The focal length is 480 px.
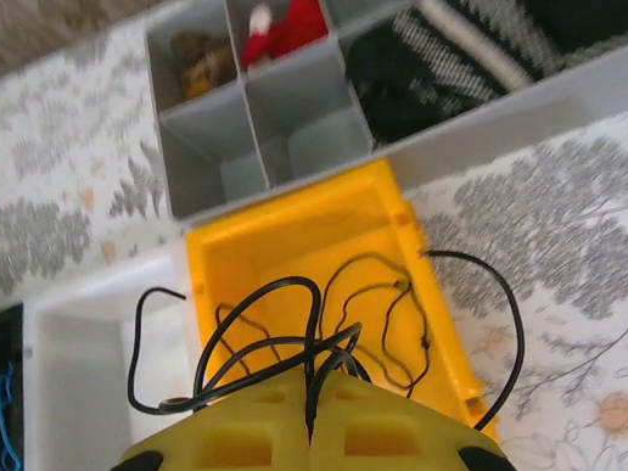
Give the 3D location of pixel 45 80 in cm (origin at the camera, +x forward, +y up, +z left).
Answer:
(46.8, 15.8, 27.4)

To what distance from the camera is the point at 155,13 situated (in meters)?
0.443

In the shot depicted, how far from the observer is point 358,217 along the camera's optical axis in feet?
0.918

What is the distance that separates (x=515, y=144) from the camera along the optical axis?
0.284 m

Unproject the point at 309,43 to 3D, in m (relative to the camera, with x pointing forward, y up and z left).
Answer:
(0.301, 0.124, 0.003)

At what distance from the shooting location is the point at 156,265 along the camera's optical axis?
27.3cm

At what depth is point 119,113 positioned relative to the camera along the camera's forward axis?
0.421 metres

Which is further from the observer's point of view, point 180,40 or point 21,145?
point 21,145

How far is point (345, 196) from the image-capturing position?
0.247 meters

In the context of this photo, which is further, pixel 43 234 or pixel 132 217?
pixel 43 234

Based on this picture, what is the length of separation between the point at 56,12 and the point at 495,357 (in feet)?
1.648

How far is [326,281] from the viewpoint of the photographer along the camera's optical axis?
31.4 cm

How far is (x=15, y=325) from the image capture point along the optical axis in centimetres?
29.2

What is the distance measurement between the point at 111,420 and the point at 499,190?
0.967 feet

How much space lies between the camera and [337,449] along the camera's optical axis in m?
0.064

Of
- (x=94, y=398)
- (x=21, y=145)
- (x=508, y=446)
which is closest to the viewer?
(x=508, y=446)

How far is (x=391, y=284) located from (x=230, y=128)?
0.484 ft

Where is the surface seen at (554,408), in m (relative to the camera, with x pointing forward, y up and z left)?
(0.258, -0.092, -0.128)

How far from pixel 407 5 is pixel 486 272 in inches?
6.26

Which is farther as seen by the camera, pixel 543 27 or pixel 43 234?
pixel 43 234

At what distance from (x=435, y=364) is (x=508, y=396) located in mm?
41

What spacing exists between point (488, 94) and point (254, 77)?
133 millimetres

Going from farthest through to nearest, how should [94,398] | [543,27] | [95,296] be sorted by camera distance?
[94,398]
[95,296]
[543,27]
